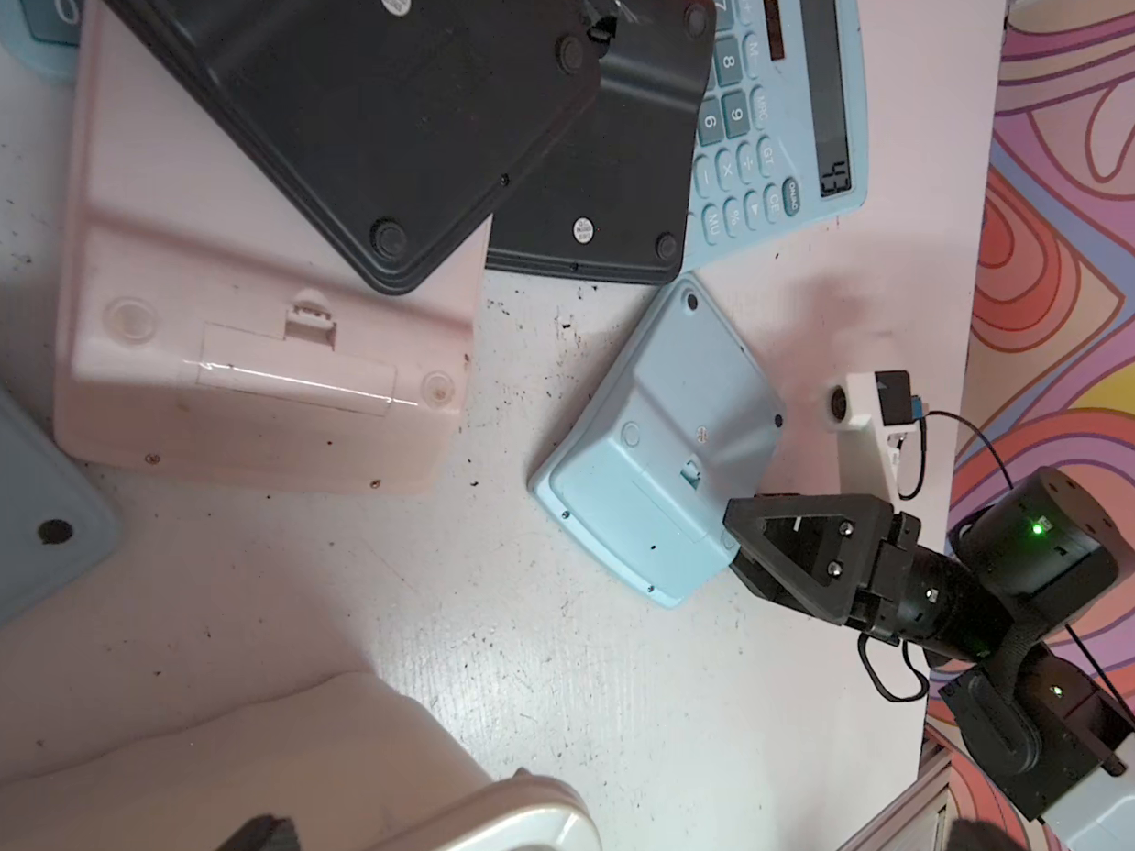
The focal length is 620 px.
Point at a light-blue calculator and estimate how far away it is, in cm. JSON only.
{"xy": [662, 445], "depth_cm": 32.4}
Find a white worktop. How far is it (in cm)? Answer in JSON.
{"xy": [531, 683], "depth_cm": 32.9}
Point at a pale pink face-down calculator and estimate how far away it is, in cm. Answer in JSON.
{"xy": [246, 348], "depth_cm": 18.8}
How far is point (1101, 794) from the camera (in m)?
0.32
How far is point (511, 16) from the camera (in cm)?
20.6
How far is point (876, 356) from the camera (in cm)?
46.9
